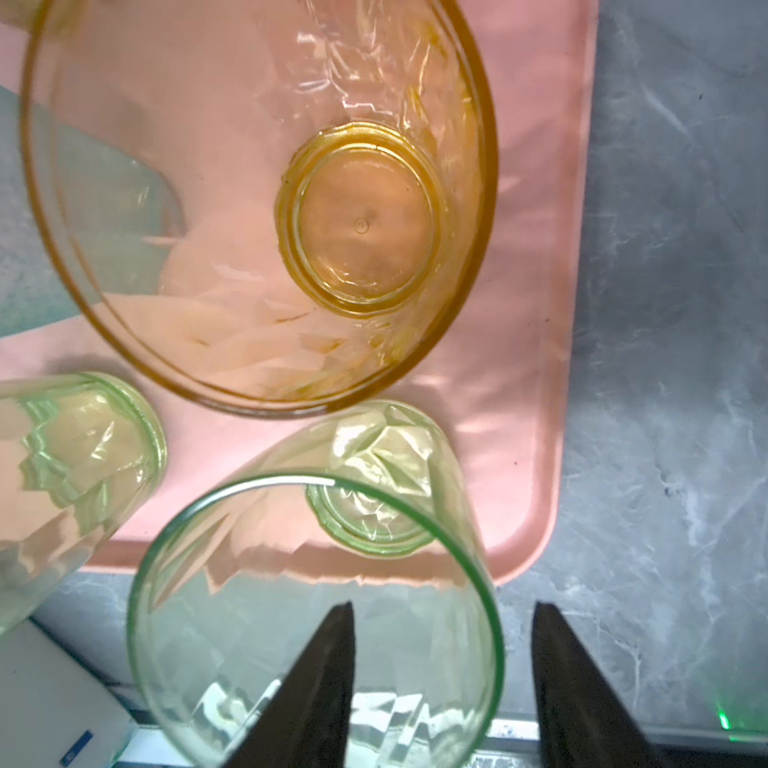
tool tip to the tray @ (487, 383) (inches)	4
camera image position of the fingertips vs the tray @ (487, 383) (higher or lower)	lower
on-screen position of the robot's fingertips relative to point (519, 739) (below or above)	above
